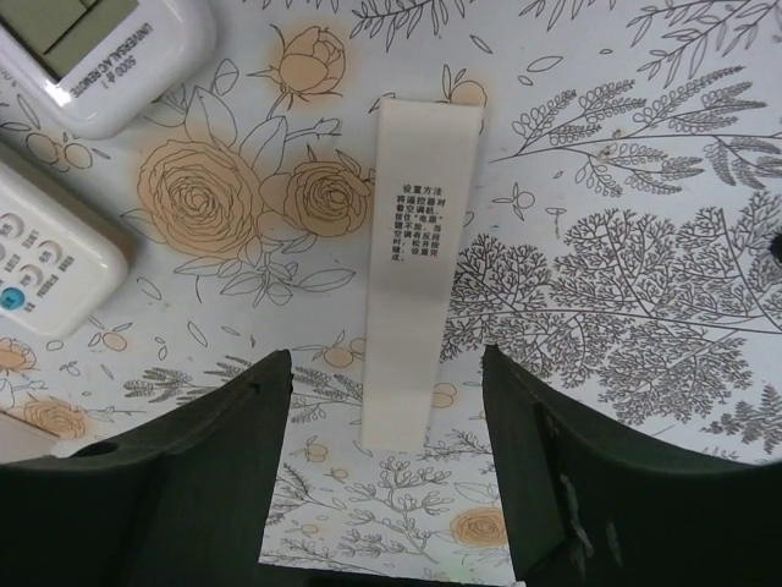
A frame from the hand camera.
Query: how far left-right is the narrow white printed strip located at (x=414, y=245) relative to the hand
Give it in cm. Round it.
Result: right 1 centimeter
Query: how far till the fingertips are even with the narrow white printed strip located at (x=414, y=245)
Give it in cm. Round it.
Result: 4 centimeters
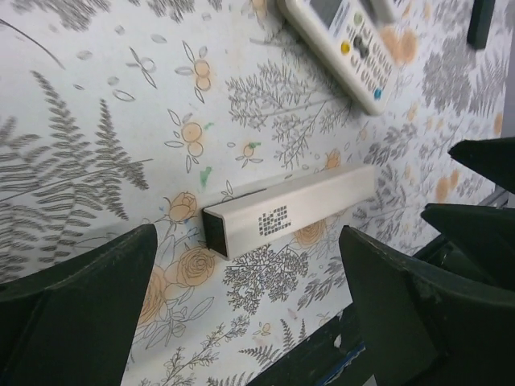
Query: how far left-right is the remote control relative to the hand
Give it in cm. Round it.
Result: right 7 centimeters
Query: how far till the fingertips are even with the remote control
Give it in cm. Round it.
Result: 14 centimeters
